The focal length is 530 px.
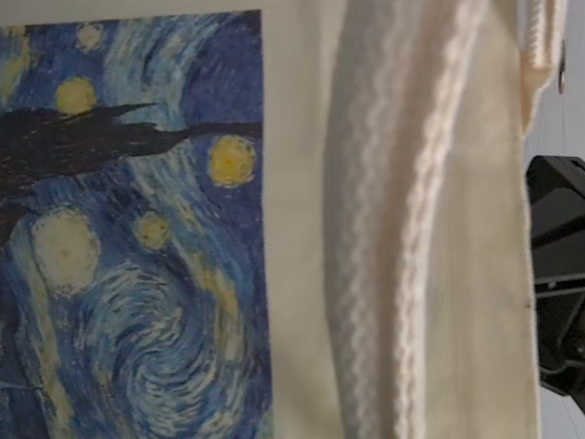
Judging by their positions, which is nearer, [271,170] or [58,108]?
[271,170]

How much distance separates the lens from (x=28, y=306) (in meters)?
0.202

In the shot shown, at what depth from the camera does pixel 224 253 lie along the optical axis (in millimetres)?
170

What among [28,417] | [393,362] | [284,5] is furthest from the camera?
[28,417]

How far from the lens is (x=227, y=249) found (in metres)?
0.169

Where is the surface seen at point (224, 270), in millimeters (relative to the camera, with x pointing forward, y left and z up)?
(171, 19, -15)

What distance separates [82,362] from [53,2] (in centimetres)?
10.9

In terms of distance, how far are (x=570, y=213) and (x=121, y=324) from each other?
161mm

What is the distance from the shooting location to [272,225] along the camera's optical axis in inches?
6.35

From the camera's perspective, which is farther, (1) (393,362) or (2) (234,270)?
(2) (234,270)

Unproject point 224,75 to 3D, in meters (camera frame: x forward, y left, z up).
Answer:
(0.154, 0.018, 0.038)

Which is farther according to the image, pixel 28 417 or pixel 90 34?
pixel 28 417

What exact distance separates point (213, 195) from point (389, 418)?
4.21 inches

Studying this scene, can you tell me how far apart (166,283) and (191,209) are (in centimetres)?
2.5

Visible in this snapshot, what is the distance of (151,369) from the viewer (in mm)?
186

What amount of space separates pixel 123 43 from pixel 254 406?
11.0cm

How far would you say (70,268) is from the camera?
19.1 cm

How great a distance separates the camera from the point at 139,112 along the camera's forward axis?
168mm

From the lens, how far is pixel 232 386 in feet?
0.578

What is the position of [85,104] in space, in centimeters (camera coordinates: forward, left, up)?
(17.4, 6.0, 3.3)

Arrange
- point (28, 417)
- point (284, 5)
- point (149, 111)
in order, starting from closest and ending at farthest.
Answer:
point (284, 5), point (149, 111), point (28, 417)

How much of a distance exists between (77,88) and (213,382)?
3.74 inches

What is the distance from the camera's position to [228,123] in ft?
0.518
